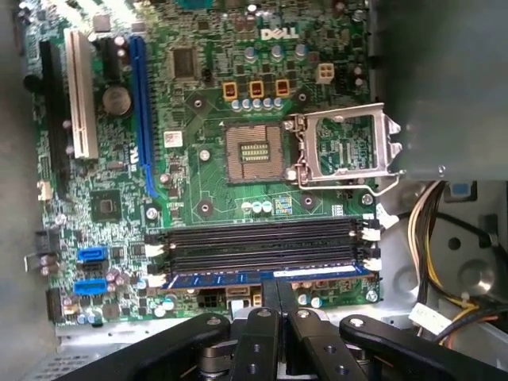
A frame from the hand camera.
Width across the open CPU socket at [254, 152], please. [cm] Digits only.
4
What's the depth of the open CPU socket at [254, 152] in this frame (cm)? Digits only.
22
